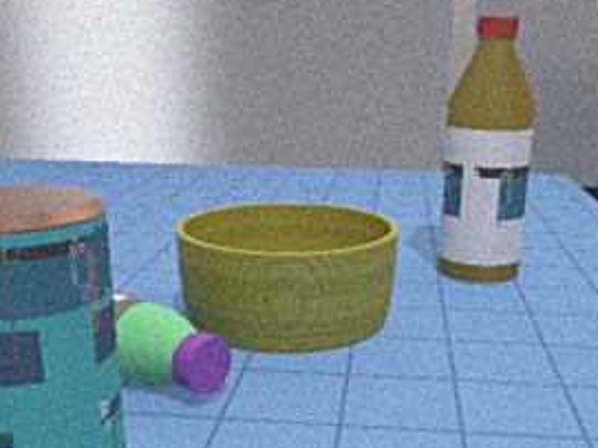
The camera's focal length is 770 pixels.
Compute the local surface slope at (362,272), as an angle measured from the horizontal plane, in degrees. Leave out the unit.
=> 89
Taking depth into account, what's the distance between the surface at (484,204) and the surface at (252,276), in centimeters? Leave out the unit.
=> 21.8
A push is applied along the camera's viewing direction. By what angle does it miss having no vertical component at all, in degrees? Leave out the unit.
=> 13
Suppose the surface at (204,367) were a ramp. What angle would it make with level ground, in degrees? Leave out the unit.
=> 90
